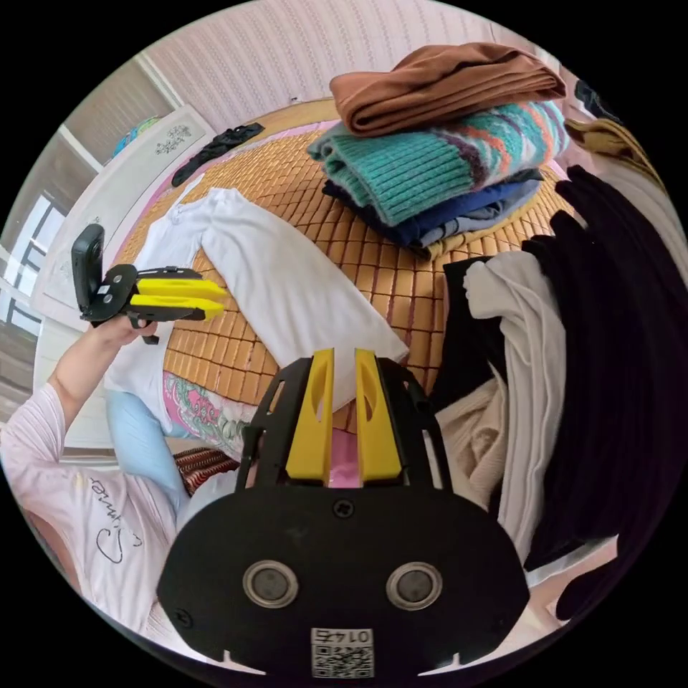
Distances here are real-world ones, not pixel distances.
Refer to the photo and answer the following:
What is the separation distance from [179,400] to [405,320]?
0.415 m

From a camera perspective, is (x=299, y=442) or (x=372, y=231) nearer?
(x=299, y=442)

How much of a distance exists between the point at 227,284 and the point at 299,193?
251 millimetres

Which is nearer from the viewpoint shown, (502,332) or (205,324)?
(502,332)

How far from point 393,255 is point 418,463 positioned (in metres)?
0.275

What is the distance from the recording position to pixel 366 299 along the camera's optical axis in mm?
258

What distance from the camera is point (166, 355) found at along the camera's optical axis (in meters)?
0.325

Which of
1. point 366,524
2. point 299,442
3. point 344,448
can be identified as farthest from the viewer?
point 344,448

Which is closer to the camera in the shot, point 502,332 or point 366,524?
point 366,524

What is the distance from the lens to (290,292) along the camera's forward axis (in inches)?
11.17

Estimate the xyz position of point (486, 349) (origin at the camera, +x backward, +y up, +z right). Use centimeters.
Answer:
(-12.8, 0.1, 10.7)

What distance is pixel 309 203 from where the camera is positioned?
0.338m

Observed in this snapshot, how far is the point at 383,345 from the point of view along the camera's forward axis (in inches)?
9.39

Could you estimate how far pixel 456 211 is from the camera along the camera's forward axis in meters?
0.188

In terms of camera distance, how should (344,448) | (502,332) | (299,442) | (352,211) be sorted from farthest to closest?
(352,211) → (344,448) → (502,332) → (299,442)

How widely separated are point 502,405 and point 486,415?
0.013m

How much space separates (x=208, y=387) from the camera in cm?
28.5

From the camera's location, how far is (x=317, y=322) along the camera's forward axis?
0.264 meters

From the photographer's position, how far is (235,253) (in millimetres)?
336

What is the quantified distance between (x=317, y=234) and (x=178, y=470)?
0.893 metres

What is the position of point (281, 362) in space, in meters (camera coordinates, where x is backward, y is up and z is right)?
(-0.261, -0.016, -0.083)

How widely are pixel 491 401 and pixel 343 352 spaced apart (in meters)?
0.171

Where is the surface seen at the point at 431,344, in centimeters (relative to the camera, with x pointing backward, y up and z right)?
(-22.8, 0.8, 10.5)
